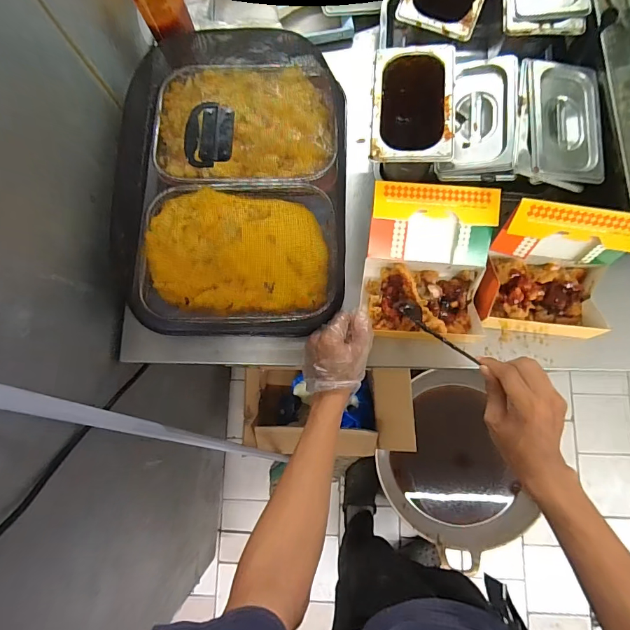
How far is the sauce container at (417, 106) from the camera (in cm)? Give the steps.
Edge pixels: (414, 46), (411, 164)
Actual size ≈ 17.9 cm
Apparent size = √((414 - 411)² + (164 - 46)²) = 118 px
Focal length ≈ 400 px
Distance from the camera = focal length × actual size / apparent size = 400 × 17.9 / 118 = 60.7 cm
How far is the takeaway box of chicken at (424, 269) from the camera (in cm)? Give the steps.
Edge pixels: (439, 184), (419, 338)
Actual size ≈ 23.1 cm
Apparent size = √((439 - 419)² + (338 - 184)²) = 155 px
Distance from the camera = focal length × actual size / apparent size = 400 × 23.1 / 155 = 59.6 cm
